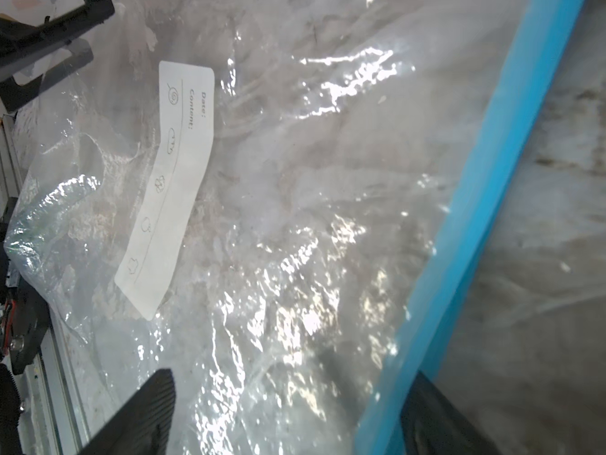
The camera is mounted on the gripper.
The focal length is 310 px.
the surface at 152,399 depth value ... 8.0 cm
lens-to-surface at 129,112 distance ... 23.1 cm
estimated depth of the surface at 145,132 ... 21.3 cm
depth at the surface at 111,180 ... 23.5 cm
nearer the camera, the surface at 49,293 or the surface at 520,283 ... the surface at 520,283
